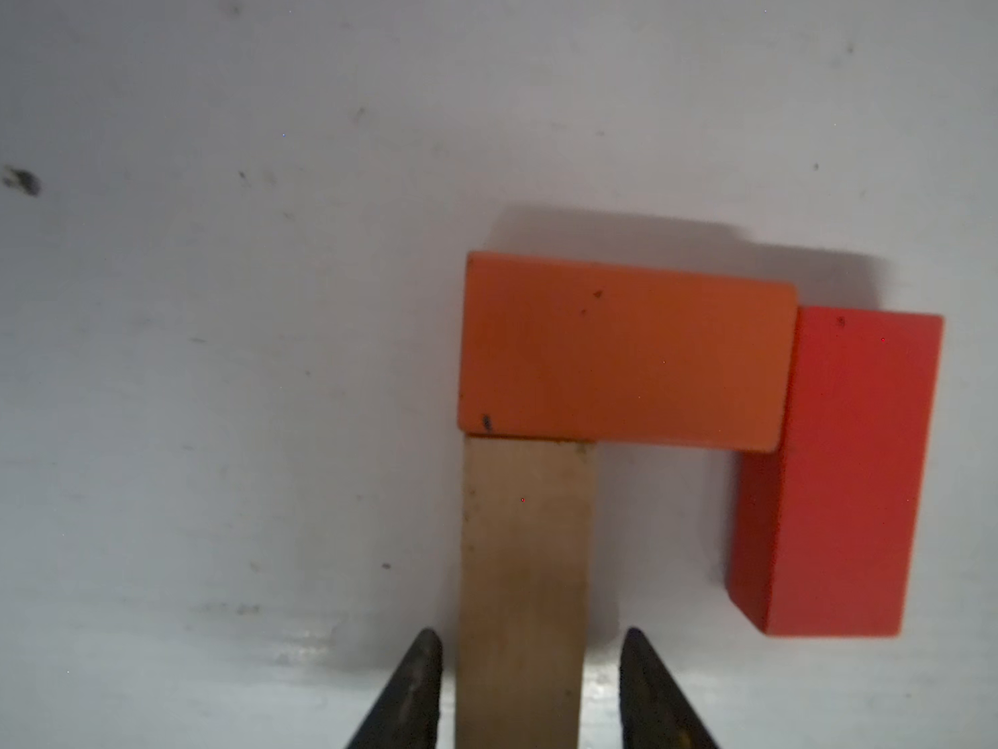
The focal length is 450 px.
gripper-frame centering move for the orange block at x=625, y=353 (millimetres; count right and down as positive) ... [17, -58]
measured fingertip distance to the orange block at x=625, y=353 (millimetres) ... 62
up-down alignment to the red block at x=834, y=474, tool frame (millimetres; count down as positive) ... -37
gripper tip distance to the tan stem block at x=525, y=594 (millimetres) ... 19
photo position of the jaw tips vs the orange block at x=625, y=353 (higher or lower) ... lower
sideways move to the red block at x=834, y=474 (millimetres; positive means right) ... 58
